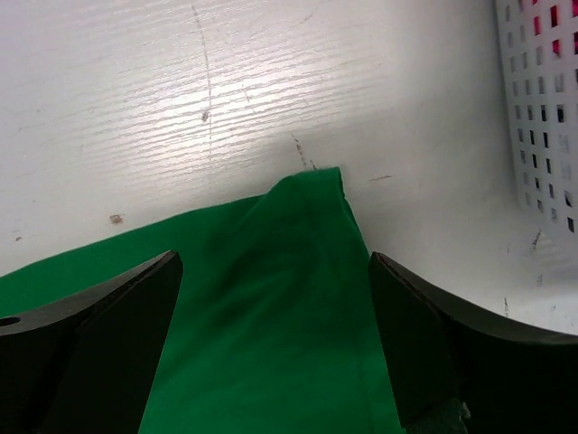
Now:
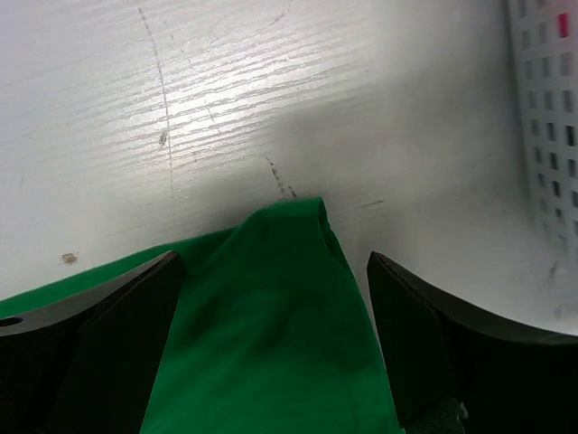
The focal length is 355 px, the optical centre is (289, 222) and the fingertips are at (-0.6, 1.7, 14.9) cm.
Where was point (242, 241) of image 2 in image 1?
[269, 206]
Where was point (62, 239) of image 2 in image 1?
[112, 201]
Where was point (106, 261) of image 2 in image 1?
[146, 223]
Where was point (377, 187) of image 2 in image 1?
[386, 164]
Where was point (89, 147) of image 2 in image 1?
[142, 121]
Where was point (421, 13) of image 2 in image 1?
[427, 17]
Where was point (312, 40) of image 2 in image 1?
[335, 37]
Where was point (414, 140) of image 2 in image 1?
[418, 124]
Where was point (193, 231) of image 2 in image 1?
[227, 197]
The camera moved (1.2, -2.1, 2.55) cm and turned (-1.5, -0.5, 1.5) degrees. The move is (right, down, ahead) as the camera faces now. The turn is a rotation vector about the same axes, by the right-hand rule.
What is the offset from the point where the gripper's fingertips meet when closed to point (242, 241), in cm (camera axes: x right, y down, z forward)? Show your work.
Same point in image 1: (269, 206)
Lens distortion: small
Without the rotation = (269, 206) rotated by (1.5, 0.5, -1.5) degrees = (272, 197)
Disparity in y = 197 - 241 = -44 px
Pixels from centre = 197 - 222 = -25 px
Depth = (focal length * move down - pixels from centre * move ahead) / disparity = (355 * (-2.1) - (-25) * 2.55) / (-44) = (-745.5 - (-63.75)) / (-44) = -681.75 / (-44) = 15.5 cm
Right of the camera = (x - centre x) * depth / focal length = (242 - 289) * 15.5 / 355 = -2.1 cm
Down from the camera = (y - centre y) * depth / focal length = (241 - 222) * 15.5 / 355 = 0.8 cm
Offset = (right, down, depth) - fingertips = (-2.1, 0.8, 15.5) - (-0.6, 1.7, 14.9) = (-1.5, -0.9, 0.6) cm
Between the fingers? maybe
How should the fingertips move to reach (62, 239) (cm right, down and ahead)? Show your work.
Same point in image 1: (112, 201)
Lens distortion: small
Without the rotation = (112, 201) rotated by (1.5, 0.5, -1.5) degrees = (115, 196)
Disparity in x = 115 - 62 = 53 px
Pixels from centre = 115 - 289 = -174 px
Depth = (focal length * move right - pixels from centre * move ahead) / disparity = (355 * 1.2 - (-174) * 2.55) / 53 = (426 - (-443.7)) / 53 = 869.7 / 53 = 16.4 cm
Right of the camera = (x - centre x) * depth / focal length = (62 - 289) * 16.4 / 355 = -10.5 cm
Down from the camera = (y - centre y) * depth / focal length = (239 - 222) * 16.4 / 355 = 0.8 cm
Offset = (right, down, depth) - fingertips = (-10.5, 0.8, 16.4) - (-0.6, 1.7, 14.9) = (-9.9, -0.9, 1.5) cm
Between the fingers? no
